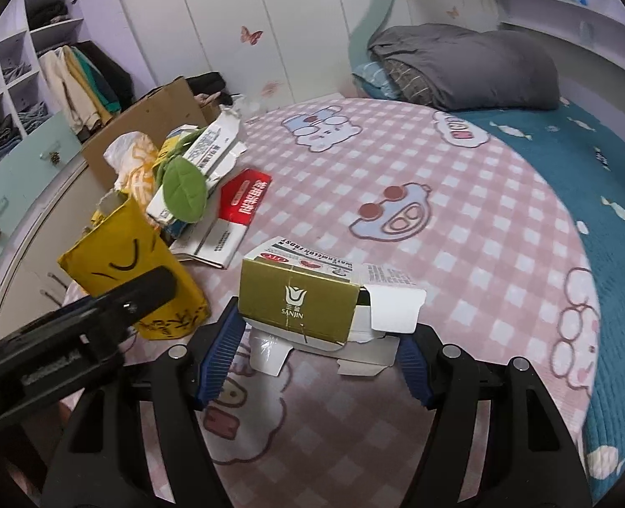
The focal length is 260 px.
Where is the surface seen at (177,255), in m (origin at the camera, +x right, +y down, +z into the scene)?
(-0.105, 0.002, 0.181)

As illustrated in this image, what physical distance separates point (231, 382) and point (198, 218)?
10.2 cm

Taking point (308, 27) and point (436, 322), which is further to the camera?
point (308, 27)

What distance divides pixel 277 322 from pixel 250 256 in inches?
1.17

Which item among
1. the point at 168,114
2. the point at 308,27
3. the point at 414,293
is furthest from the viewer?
the point at 308,27

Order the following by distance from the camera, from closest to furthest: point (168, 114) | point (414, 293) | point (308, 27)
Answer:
point (414, 293) → point (168, 114) → point (308, 27)

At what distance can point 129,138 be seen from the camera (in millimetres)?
189

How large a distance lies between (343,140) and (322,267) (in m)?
0.189

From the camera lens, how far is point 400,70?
0.751 m

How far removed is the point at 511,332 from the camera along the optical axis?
0.096 metres

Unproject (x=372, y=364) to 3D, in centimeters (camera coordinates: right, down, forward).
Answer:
(2.7, 5.1, 10.6)

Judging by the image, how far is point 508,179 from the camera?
15.3 centimetres

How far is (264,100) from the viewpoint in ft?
4.135

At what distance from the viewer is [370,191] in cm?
18.6

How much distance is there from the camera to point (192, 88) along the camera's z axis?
95.0 cm

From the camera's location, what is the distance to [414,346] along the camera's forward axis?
0.267 feet

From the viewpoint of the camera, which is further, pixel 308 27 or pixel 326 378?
pixel 308 27

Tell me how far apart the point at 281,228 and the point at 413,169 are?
116mm

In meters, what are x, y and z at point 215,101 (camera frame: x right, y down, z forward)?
(-0.482, -0.732, 1.029)

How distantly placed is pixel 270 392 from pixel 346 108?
332 millimetres

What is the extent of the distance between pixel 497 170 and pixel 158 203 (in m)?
0.264

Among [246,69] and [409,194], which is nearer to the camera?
[409,194]

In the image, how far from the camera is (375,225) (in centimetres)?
16.5
